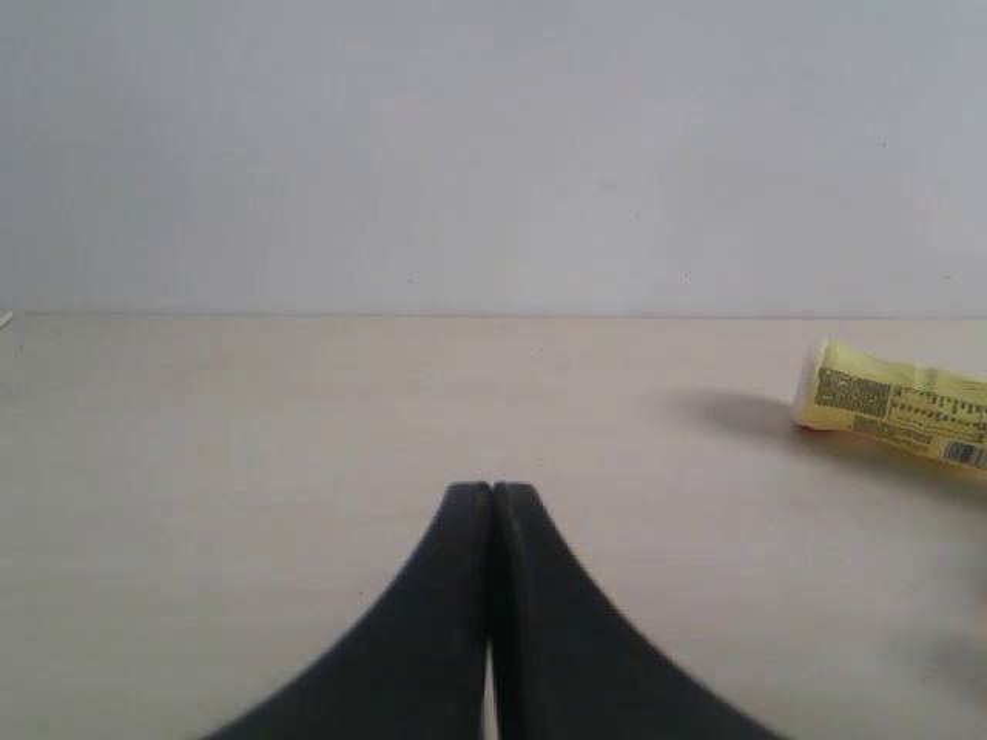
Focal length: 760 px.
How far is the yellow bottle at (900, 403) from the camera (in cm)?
50.7
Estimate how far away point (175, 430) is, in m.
0.536
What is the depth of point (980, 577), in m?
0.413
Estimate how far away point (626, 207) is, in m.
0.677
